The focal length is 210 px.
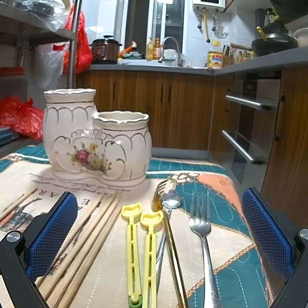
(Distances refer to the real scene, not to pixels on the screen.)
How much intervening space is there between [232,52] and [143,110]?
1.07 meters

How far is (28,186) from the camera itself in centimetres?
25.8

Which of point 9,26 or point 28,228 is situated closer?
point 28,228

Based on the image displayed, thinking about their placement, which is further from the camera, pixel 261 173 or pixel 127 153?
pixel 261 173

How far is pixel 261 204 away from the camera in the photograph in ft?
0.30

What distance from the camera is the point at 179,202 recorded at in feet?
0.84

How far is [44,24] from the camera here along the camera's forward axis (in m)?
0.54

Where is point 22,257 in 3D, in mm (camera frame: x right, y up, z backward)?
(-52, -42, -62)

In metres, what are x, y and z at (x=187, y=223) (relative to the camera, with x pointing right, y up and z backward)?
(0.037, -0.079, -0.219)

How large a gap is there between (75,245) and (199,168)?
0.821 feet

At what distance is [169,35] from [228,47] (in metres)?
0.70

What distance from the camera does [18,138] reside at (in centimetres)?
59.2

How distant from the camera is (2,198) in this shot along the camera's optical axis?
0.22 m

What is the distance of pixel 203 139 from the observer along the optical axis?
172.3 centimetres

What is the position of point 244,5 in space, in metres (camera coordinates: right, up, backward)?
(0.880, 1.418, -1.462)

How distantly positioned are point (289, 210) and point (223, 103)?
3.143 ft

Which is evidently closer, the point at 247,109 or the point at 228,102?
the point at 247,109

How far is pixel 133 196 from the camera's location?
0.893 ft

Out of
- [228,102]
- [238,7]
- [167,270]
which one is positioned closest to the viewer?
[167,270]

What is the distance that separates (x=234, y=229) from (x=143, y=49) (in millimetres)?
2304

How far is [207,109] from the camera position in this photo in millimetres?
1630

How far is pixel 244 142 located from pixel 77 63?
4.160 feet

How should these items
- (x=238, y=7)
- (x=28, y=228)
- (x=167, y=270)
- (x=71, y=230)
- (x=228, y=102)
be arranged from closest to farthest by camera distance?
1. (x=28, y=228)
2. (x=167, y=270)
3. (x=71, y=230)
4. (x=228, y=102)
5. (x=238, y=7)
